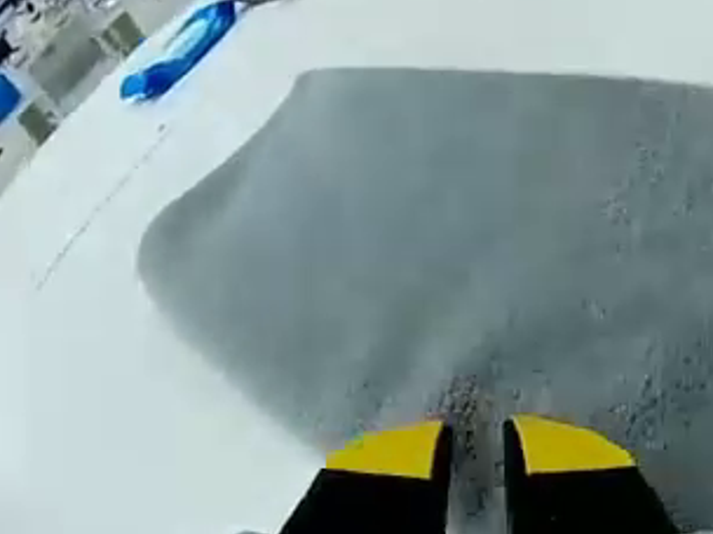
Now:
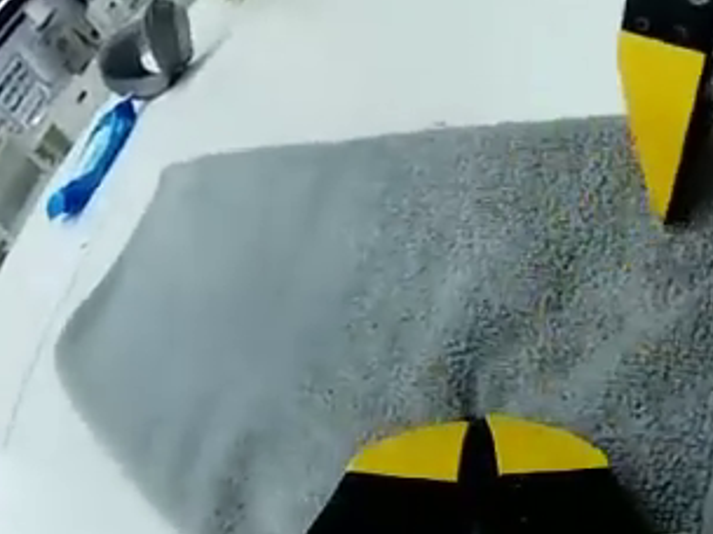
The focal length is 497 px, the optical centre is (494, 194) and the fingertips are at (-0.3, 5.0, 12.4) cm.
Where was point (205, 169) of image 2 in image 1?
[359, 78]
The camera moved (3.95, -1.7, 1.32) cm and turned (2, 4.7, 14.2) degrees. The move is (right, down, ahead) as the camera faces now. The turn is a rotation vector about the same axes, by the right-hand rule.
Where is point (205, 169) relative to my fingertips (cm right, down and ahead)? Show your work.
Same point in image 1: (359, 78)
Lens distortion: too large to triangulate
Depth by eye ~ 27.9 cm
Right of the camera ~ -18.5 cm
Down from the camera ~ -1.6 cm
Offset = (right, down, depth) - fingertips = (-18.5, -1.6, 27.9) - (-0.3, 5.0, 12.4) = (-18.2, -6.6, 15.5) cm
Between the fingers? no
